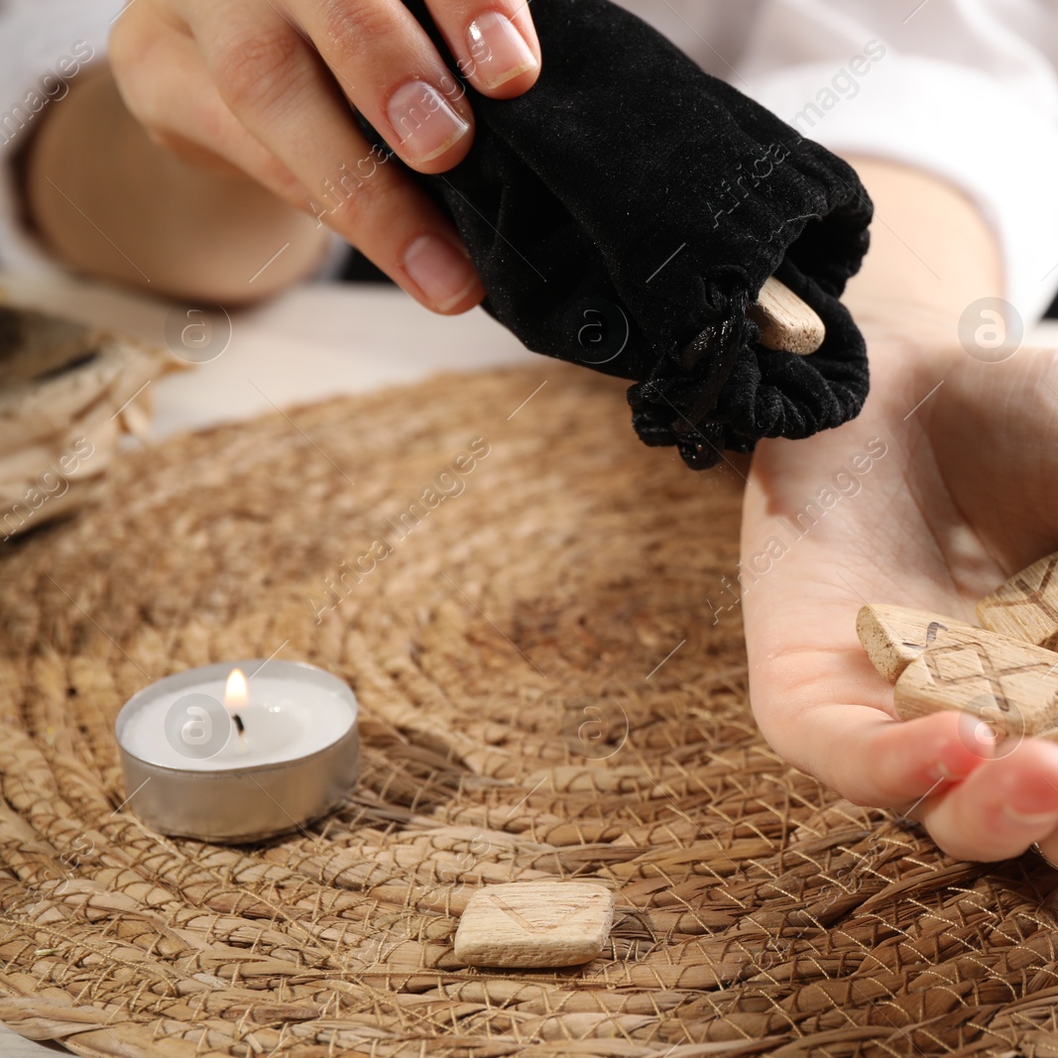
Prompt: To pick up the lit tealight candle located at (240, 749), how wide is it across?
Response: 3.9 cm

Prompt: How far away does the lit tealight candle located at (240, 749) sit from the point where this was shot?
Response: 31.1 cm

